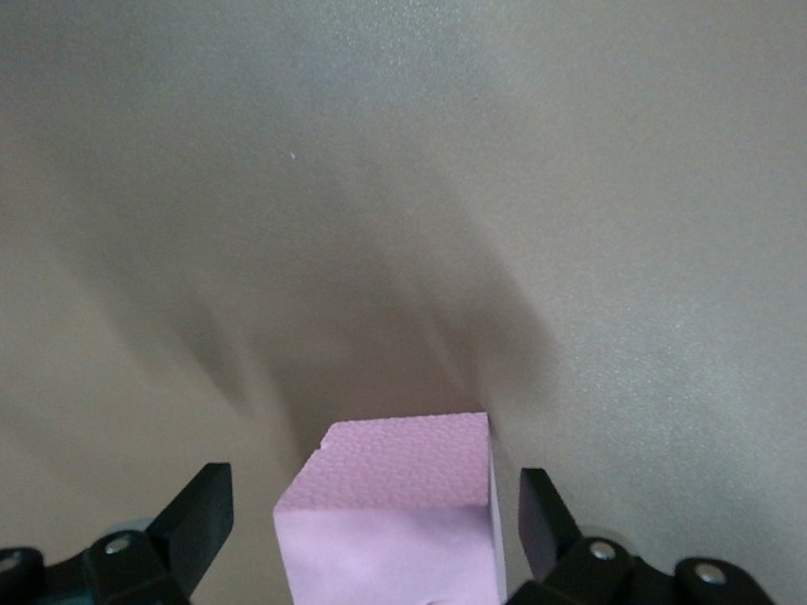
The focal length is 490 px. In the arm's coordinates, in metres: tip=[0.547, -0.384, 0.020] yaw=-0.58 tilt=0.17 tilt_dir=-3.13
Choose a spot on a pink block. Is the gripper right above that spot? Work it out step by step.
Pink block: pixel (387, 516)
Spot straight below the gripper: (376, 492)
Gap right in the image: about 0.011 m
Gap up in the image: about 0.013 m (as if seen from straight overhead; perspective puts the point's pixel below the landing spot)
Image right, in the arm's axes = (cos(yaw), sin(yaw)) = (cos(-0.58), sin(-0.58)) = (0.836, -0.548)
Image up, in the arm's axes = (-sin(yaw), cos(yaw)) = (0.548, 0.836)
Move = gap right * image right + gap up * image up = 0.011 * (0.836, -0.548) + 0.013 * (0.548, 0.836) = (0.016, 0.005) m
Target = tip + move = (0.547, -0.384) + (0.016, 0.005) = (0.563, -0.379) m
Length of the move = sqrt(0.016^2 + 0.005^2) = 0.017 m
Lined up (within 0.02 m)? 0.017 < 0.02, so yes
